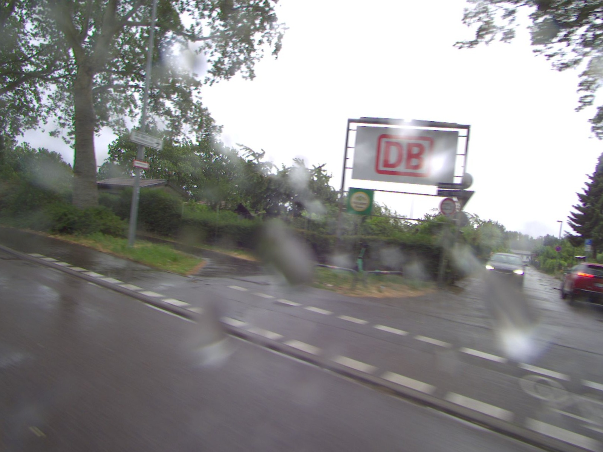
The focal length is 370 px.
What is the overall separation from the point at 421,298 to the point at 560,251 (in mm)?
38105

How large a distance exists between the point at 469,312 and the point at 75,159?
1511 cm

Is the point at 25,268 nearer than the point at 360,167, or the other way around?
the point at 25,268

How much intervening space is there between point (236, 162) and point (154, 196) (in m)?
54.5

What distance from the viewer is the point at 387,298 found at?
7992mm

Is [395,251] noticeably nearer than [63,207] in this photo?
Yes

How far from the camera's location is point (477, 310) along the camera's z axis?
800cm

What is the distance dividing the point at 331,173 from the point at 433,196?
20.8 metres

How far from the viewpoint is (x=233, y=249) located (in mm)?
16819

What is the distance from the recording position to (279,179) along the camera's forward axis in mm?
28731

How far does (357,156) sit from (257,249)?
19.4 feet

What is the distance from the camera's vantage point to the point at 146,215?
20707mm

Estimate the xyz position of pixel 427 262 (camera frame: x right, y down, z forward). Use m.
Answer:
(4.40, 1.22, 12.68)

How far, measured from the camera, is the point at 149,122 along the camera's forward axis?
72.7 ft

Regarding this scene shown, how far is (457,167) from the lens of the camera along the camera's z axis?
44.6 ft

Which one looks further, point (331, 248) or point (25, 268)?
point (331, 248)

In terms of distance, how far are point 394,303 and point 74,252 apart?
40.2ft

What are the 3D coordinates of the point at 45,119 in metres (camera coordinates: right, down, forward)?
(-16.73, -6.67, 25.47)

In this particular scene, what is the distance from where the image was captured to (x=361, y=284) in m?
9.76

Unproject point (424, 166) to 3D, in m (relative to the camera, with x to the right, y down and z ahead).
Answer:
(4.65, -2.14, 13.86)

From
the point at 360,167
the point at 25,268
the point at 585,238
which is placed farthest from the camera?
the point at 585,238

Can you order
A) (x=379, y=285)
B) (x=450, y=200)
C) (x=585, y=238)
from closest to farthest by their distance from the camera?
(x=379, y=285)
(x=450, y=200)
(x=585, y=238)

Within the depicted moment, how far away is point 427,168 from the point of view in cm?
1387
